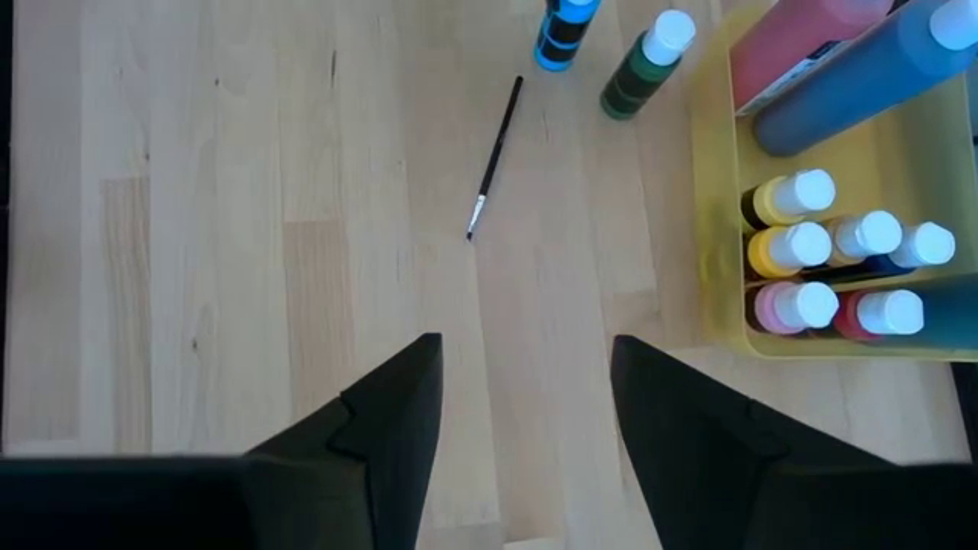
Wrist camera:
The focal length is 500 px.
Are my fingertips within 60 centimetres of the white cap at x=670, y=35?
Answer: yes
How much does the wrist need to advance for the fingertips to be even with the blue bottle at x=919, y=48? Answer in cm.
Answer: 21.2 centimetres
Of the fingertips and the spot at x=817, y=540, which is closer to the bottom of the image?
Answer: the spot at x=817, y=540
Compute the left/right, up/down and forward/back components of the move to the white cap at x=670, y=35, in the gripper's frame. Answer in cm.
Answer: right 10.4 centimetres, up 8.6 centimetres, forward 24.7 centimetres
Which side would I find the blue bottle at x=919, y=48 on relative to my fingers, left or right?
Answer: right
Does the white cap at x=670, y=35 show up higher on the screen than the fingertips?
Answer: yes
